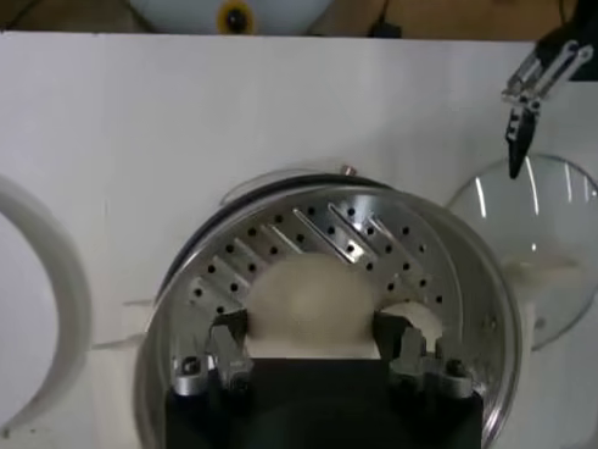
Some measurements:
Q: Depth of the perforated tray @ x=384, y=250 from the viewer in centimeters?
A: ~35.5 cm.
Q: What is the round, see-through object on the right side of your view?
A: It looks like a clear glass lid.
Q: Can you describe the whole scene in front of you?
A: A shiny metal steamer with a perforated base sits on a white table, with my gripper at a pale rounded item above it and another pale item nearby inside. A clear round lid lies to the right, and part of a round white object is visible on the left. Another robotic gripper reaches in from the upper right.
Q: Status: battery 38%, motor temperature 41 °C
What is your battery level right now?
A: My battery is at 38%.
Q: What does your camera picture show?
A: My gripper is at a pale, rounded bun-like item over a perforated metal steamer on a white table.
